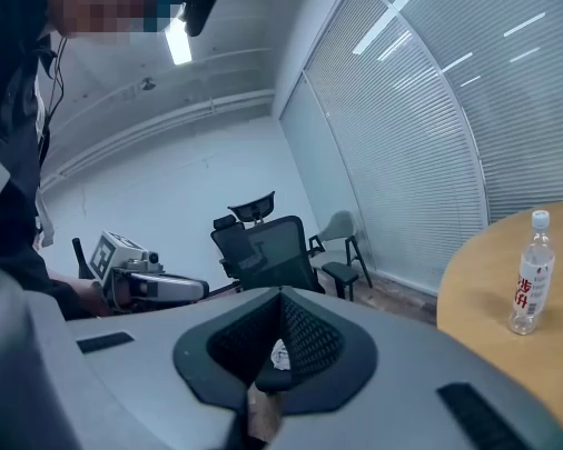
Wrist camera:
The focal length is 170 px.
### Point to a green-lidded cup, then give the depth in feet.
I don't see any green-lidded cup in this image.

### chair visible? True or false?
true

